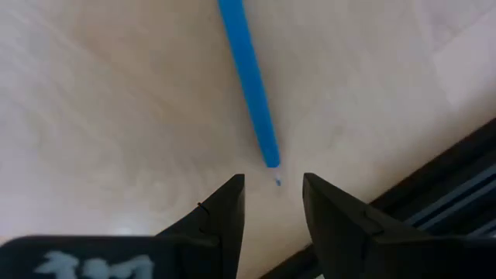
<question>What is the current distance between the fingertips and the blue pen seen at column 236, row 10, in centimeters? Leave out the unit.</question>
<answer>7</answer>
